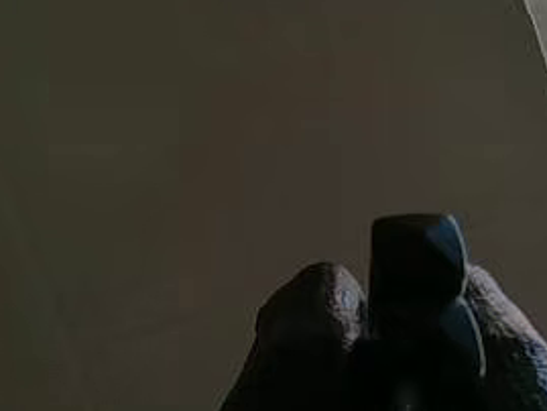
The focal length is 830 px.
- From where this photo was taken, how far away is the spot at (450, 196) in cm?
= 36.4
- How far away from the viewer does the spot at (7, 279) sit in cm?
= 39.6
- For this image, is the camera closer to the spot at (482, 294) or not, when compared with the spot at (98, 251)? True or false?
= True.
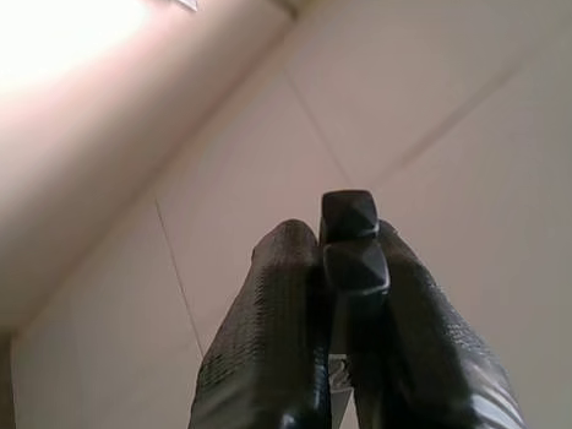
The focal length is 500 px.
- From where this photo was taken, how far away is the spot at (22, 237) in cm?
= 74.4
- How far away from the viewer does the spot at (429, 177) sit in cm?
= 42.0
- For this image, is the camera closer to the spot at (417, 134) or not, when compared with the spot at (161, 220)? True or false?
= True.
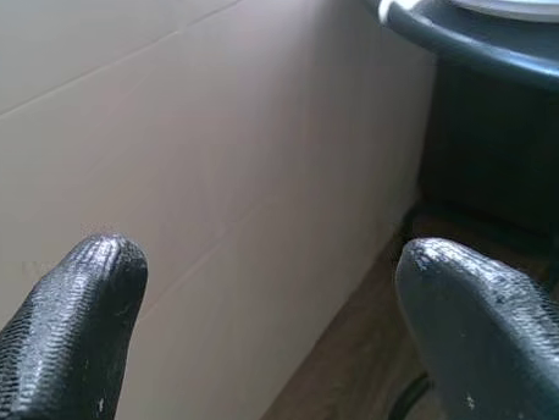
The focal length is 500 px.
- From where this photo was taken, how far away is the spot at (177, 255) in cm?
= 49.5
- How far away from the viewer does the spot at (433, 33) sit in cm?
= 42.8
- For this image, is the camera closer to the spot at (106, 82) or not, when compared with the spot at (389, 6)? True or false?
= True.
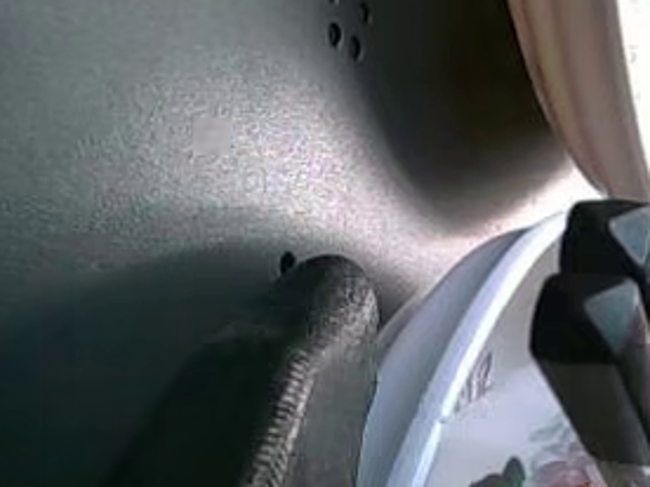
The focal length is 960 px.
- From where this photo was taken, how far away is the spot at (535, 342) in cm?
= 9.7
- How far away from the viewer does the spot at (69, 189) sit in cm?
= 10.0
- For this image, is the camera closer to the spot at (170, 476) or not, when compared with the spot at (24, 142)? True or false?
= True.
